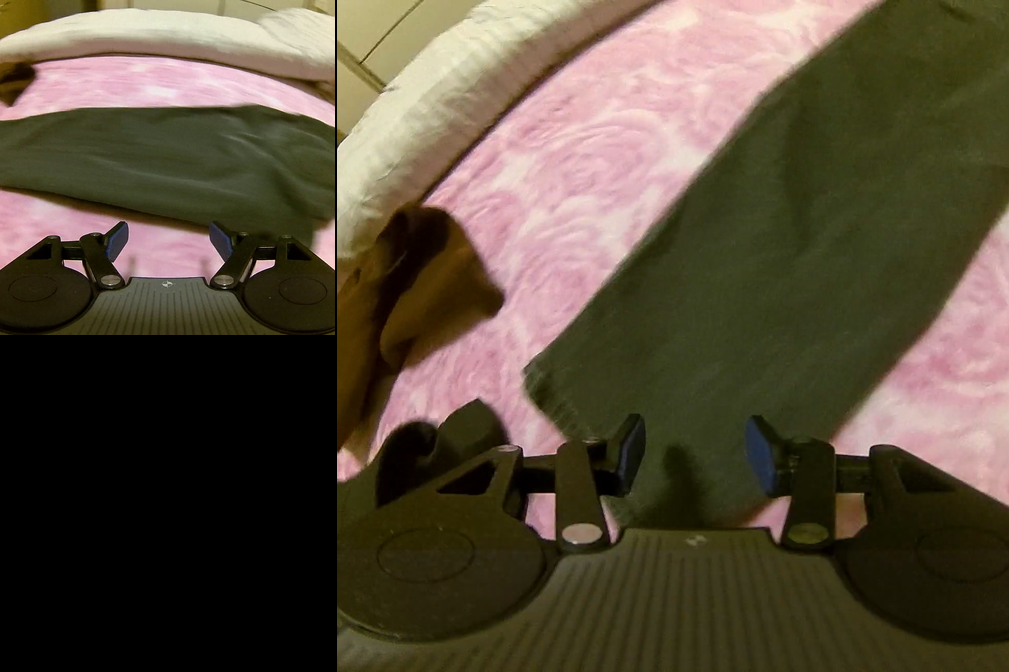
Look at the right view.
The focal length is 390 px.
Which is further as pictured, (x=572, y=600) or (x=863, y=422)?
(x=863, y=422)

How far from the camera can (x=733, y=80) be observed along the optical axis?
279 mm

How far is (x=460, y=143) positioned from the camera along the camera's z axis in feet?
1.277

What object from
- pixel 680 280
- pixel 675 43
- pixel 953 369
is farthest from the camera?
pixel 675 43

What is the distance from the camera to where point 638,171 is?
0.281 meters

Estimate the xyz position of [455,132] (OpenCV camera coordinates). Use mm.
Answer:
(-267, -246, 372)

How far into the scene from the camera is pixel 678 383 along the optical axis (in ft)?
0.689

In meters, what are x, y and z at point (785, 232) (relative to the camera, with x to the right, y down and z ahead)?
(0.064, -0.060, 0.212)

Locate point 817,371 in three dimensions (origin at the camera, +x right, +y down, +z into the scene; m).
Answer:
(0.073, 0.018, 0.187)

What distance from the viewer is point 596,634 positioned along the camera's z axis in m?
0.043

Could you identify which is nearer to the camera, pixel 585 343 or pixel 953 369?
pixel 953 369

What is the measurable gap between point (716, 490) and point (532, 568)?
138mm

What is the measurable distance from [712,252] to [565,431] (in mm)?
138

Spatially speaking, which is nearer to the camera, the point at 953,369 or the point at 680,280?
the point at 953,369

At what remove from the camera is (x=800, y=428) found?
183 mm

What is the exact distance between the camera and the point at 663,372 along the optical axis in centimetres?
21.5

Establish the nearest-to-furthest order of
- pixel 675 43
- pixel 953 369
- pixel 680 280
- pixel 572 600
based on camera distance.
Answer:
1. pixel 572 600
2. pixel 953 369
3. pixel 680 280
4. pixel 675 43

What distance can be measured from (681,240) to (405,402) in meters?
0.298

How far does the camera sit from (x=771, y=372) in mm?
196

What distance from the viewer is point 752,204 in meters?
0.226

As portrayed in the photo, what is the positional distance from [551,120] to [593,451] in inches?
14.87

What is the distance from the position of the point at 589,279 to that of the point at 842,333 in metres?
0.167

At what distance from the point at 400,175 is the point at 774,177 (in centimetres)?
42.9
